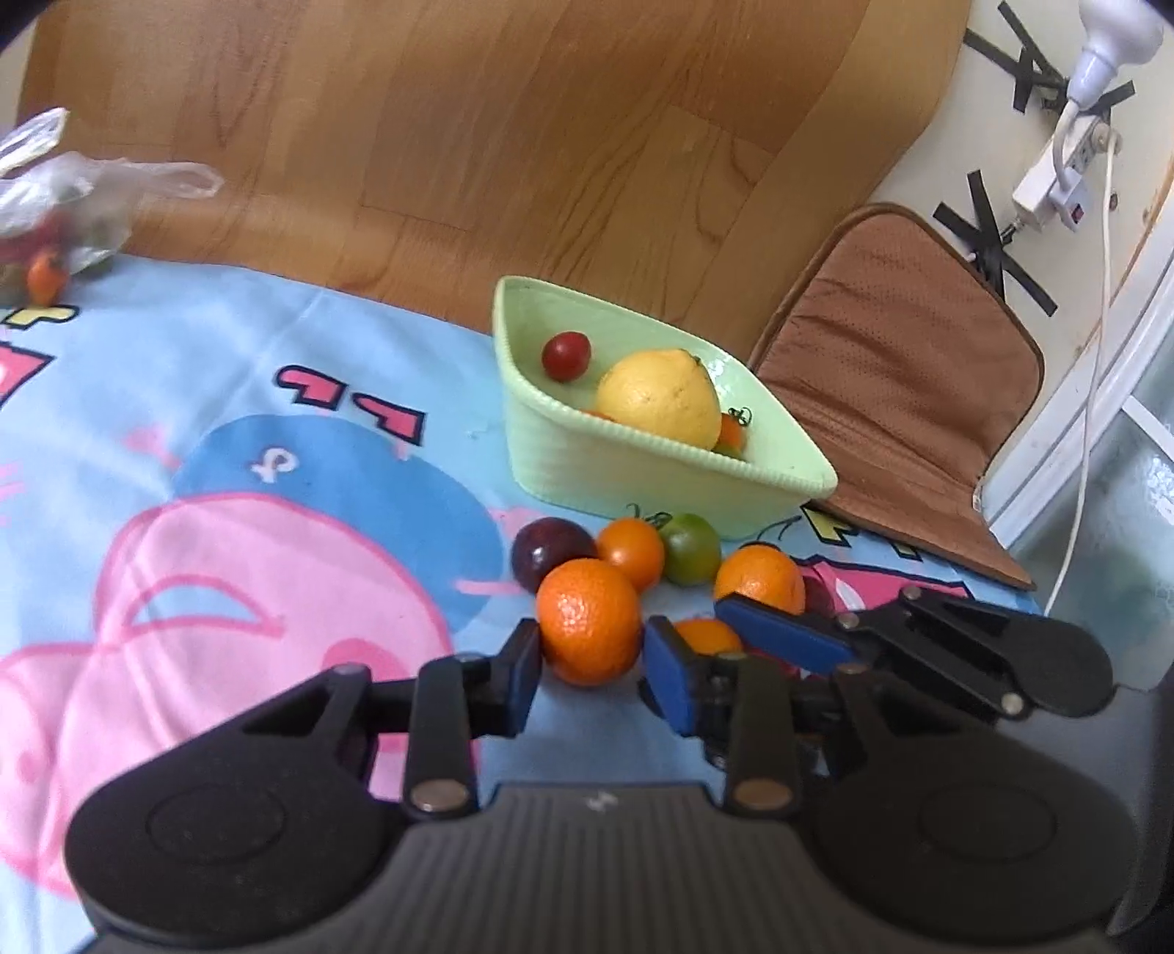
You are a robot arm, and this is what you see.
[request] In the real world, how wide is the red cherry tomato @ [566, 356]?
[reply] Around 2.9 cm
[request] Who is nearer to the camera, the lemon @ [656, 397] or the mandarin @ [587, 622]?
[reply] The mandarin
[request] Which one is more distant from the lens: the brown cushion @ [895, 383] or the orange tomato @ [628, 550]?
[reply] The brown cushion
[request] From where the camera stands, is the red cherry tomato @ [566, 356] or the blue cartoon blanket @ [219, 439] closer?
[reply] The blue cartoon blanket
